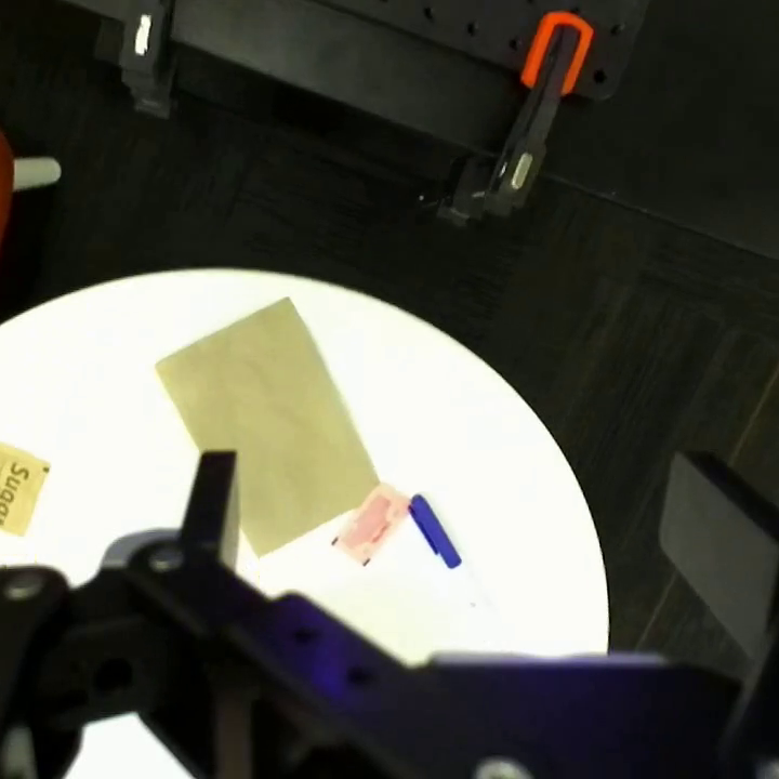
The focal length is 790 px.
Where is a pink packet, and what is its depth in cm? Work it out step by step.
Position in the image: (383, 512)
Opposite edges: (347, 554), (398, 492)
Apparent span = √((398 - 347)² + (554 - 492)²) = 80 px
Physical span ≈ 6.0 cm
Depth = focal length · physical span / apparent span = 790 · 6.0 / 80 = 59.2 cm
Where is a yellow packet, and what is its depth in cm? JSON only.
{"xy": [13, 472], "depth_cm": 55.9}
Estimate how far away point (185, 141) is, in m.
1.233
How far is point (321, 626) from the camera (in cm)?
9.3
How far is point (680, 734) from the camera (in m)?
0.085
